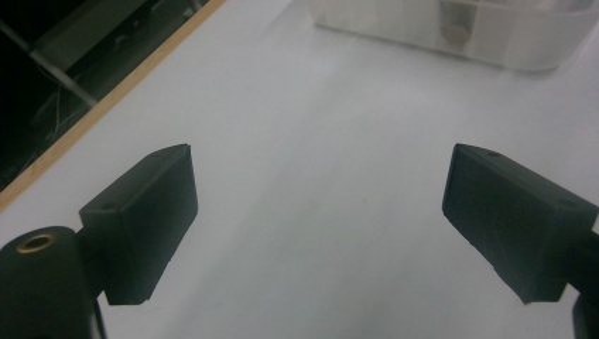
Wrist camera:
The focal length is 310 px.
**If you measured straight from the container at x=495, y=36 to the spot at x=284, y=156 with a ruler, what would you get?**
about 167 mm

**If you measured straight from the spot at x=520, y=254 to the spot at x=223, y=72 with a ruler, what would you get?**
about 299 mm

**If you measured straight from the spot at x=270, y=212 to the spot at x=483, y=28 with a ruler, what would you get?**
about 191 mm

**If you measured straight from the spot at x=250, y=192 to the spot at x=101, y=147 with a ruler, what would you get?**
about 185 mm

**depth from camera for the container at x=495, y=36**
about 205 mm

